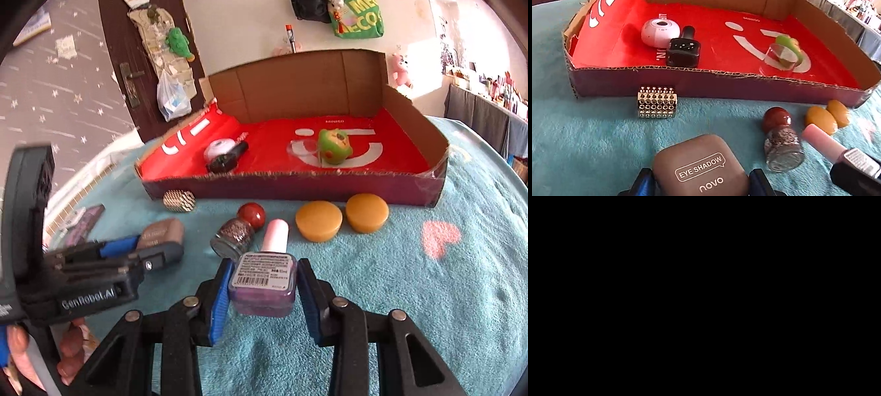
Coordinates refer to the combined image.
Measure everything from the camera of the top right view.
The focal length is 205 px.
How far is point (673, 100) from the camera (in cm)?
15.5
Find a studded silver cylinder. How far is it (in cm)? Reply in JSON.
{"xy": [657, 103], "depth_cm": 15.3}
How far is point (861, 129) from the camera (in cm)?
21.7
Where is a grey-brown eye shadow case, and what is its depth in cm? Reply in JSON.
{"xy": [702, 185], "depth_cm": 10.4}
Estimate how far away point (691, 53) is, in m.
0.199
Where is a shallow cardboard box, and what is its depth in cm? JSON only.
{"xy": [719, 81], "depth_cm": 16.5}
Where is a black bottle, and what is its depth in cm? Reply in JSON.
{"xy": [684, 52], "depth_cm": 19.8}
